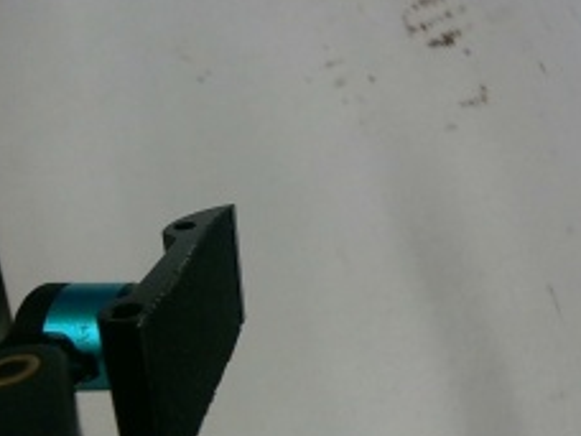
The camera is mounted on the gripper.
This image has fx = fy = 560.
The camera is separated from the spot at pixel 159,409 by 73 mm.
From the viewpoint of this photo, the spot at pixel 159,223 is 272 mm away.
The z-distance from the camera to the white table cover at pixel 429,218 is 242 mm.
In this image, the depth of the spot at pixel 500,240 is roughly 233 mm.
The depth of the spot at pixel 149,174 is 277 mm.
